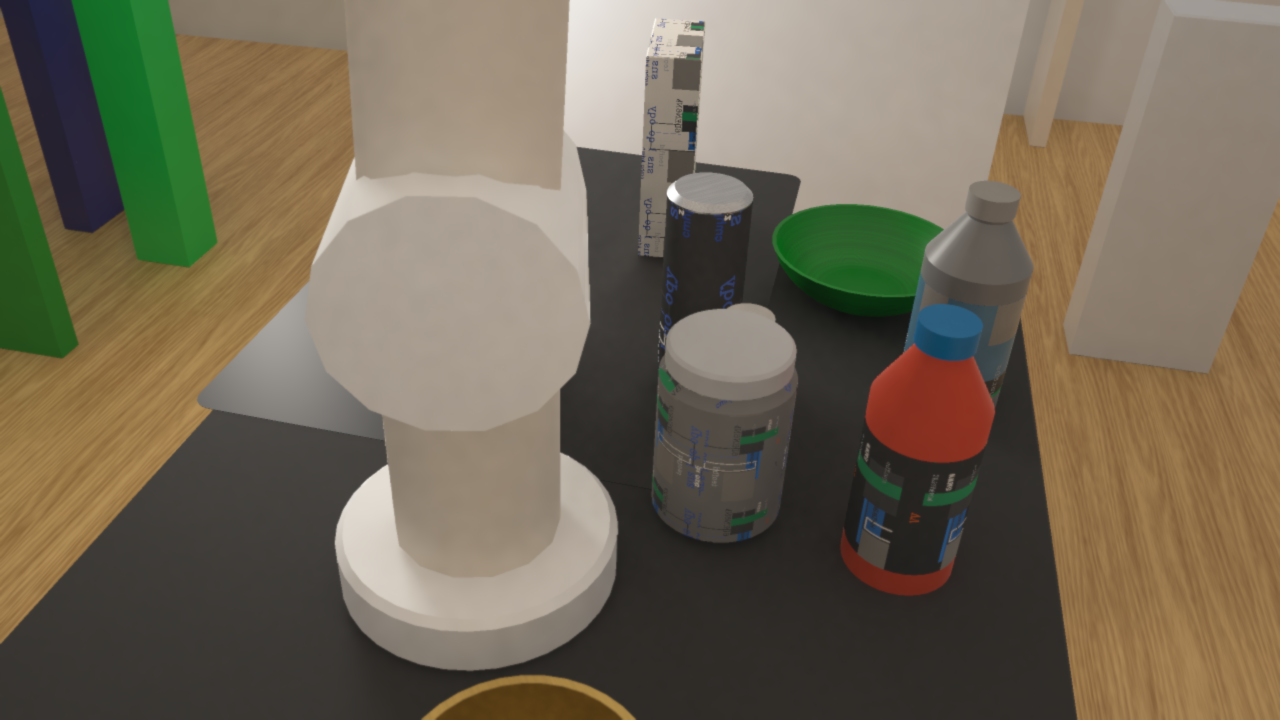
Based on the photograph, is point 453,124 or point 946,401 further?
point 946,401

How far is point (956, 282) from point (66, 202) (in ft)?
7.69

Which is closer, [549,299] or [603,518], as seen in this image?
[549,299]

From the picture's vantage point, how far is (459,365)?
43.8 centimetres

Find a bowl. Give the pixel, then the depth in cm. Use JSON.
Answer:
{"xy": [855, 256], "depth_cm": 87.0}

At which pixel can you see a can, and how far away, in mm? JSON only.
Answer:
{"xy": [703, 247], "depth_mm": 664}

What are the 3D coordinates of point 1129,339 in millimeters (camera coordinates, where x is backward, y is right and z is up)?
(-2172, 973, 41)

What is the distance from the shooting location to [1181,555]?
1747mm

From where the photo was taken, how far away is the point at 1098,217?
2.14 m

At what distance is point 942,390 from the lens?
51.7 cm

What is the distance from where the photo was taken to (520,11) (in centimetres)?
38.5

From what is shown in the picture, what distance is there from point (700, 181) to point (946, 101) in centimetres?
58.4

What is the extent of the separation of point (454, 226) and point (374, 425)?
0.31 meters

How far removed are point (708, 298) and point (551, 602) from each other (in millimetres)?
241

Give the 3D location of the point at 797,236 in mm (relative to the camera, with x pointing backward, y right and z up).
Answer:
(-856, 124, 97)

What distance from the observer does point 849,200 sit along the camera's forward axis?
4.079 feet

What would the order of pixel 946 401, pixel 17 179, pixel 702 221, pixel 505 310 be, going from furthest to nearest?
pixel 17 179 → pixel 702 221 → pixel 946 401 → pixel 505 310

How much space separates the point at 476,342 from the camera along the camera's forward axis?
1.417 ft

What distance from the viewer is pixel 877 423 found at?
1.763 feet
